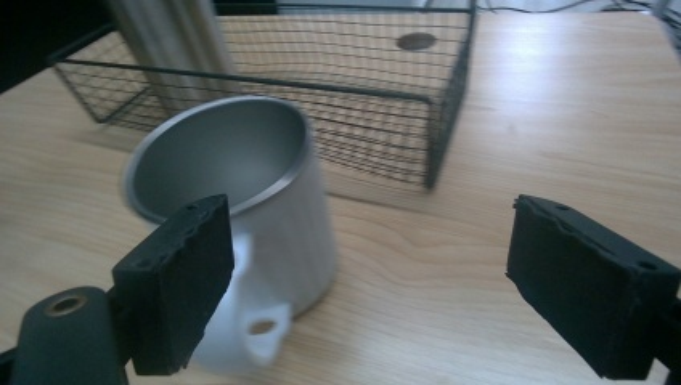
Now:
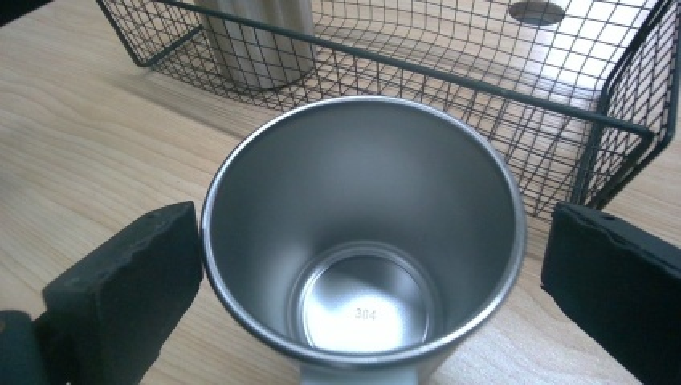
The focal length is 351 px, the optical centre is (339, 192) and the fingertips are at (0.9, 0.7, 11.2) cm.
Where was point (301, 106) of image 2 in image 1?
[191, 112]
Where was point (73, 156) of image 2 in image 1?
[42, 198]
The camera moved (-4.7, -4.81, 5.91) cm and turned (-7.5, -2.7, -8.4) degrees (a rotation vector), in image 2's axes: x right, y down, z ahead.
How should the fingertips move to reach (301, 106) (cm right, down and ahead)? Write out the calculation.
Match in image 1: (191, 112)
Lens distortion: small
With the camera's turn undone = (191, 112) rotated by (7.5, 2.7, 8.4) degrees = (221, 43)
Shift in x = 221 - 301 = -80 px
Pixels from centre = 221 - 339 = -118 px
Depth = (focal length * move right - pixels from centre * move ahead) / shift = (351 * (-4.7) - (-118) * 5.91) / (-80) = (-1649.7 - (-697.38)) / (-80) = -952.32 / (-80) = 11.9 cm
Right of the camera = (x - centre x) * depth / focal length = (301 - 339) * 11.9 / 351 = -1.3 cm
Down from the camera = (y - centre y) * depth / focal length = (106 - 192) * 11.9 / 351 = -2.9 cm
Offset = (right, down, depth) - fingertips = (-1.3, -2.9, 11.9) - (0.9, 0.7, 11.2) = (-2.2, -3.6, 0.7) cm
Would closing now pinch that exact spot? no
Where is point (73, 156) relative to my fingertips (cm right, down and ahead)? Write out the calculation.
Match in image 1: (42, 198)
Lens distortion: small
With the camera's turn undone = (42, 198) rotated by (7.5, 2.7, 8.4) degrees = (71, 111)
Shift in y = 111 - 156 = -45 px
Pixels from centre = 111 - 192 = -81 px
Depth = (focal length * move down - pixels from centre * move ahead) / shift = (351 * (-4.81) - (-81) * 5.91) / (-45) = (-1688.31 - (-478.71)) / (-45) = -1209.6 / (-45) = 26.9 cm
Right of the camera: about -20.7 cm
Down from the camera: about -2.8 cm
Offset = (right, down, depth) - fingertips = (-20.7, -2.8, 26.9) - (0.9, 0.7, 11.2) = (-21.6, -3.5, 15.7) cm
Would closing now pinch that exact spot? no
